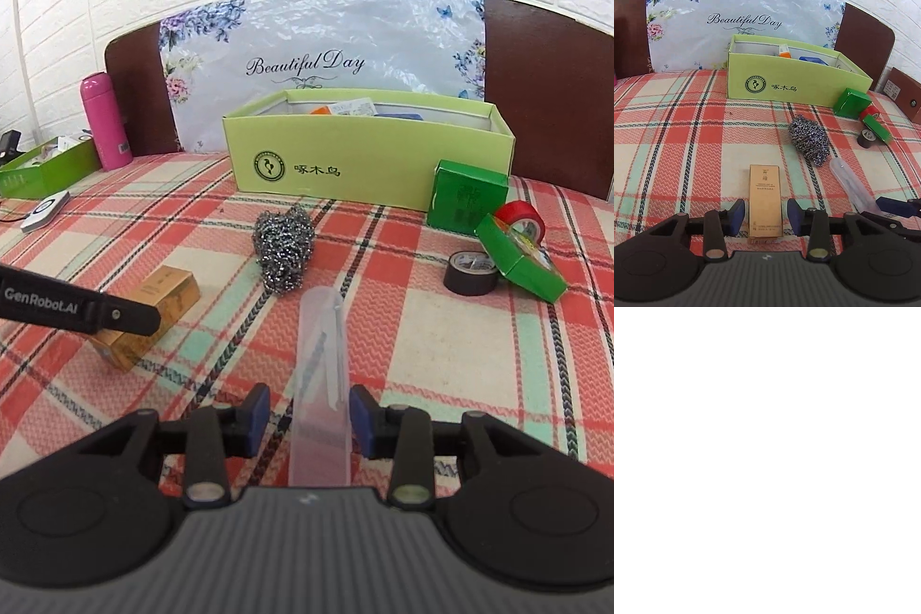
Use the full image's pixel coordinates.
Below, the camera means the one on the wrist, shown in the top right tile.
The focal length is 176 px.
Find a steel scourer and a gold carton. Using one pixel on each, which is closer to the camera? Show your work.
Steel scourer: pixel (809, 139), depth: about 21.6 cm
Gold carton: pixel (765, 200), depth: about 15.5 cm
Depths: 15.5 < 21.6
Answer: gold carton
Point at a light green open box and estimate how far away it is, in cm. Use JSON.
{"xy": [792, 82], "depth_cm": 28.1}
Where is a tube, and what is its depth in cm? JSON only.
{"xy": [852, 182], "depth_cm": 22.0}
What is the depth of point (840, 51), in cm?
38.8
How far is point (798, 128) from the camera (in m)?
0.225
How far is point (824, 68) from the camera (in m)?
0.259
